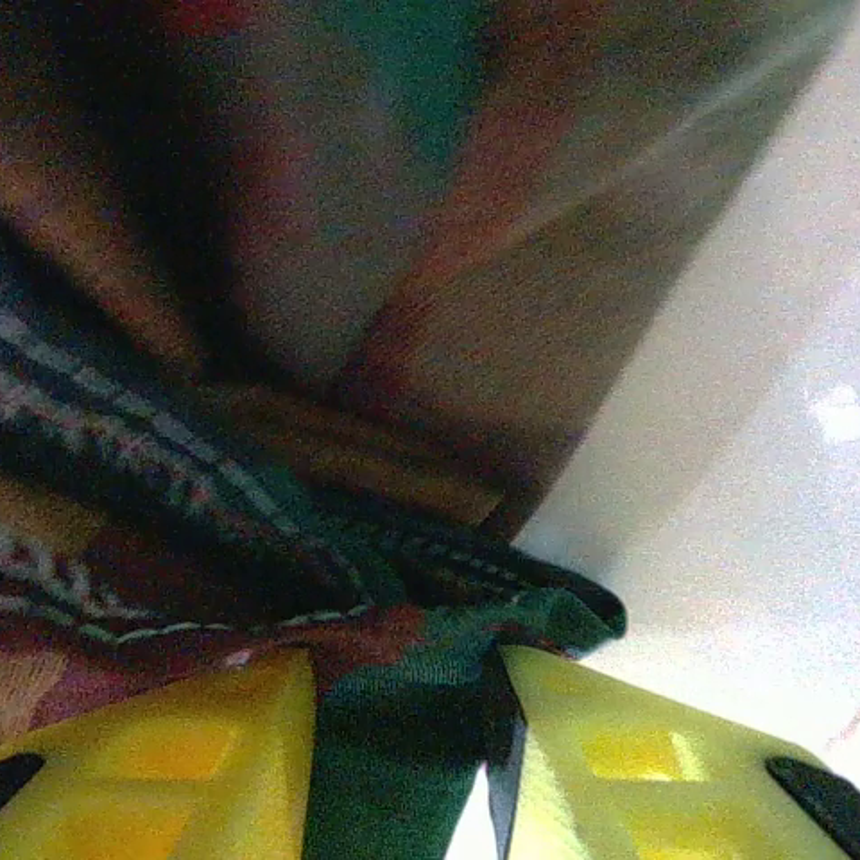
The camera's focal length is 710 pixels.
For the fingertips to be even with the cloth at (43,502), the arm must advance 1.0 centimeters.
Lining the jaws up with the cloth at (43,502) requires a translation of 4.8 centimeters to the left and 2.1 centimeters up.
